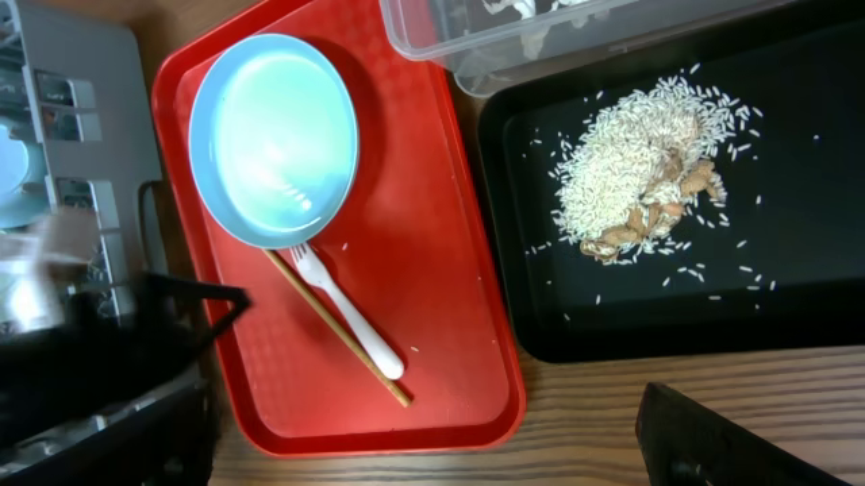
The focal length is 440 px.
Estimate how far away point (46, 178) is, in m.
0.375
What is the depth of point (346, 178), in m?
0.372
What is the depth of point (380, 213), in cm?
37.1
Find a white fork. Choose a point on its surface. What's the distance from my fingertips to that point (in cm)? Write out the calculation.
Where the fingertips would meet: pixel (427, 402), depth: about 9.5 cm
White fork: pixel (314, 272), depth: about 39.3 cm
Forward = object depth - fingertip depth = 39.3 - 9.5 = 29.8 cm
Right of the fingertips: about -10.2 cm
Down from the fingertips: about -0.8 cm
Total distance = sqrt(forward^2 + right^2 + down^2) = sqrt(29.8^2 + (-10.2)^2 + (-0.8)^2) = 31.5 cm
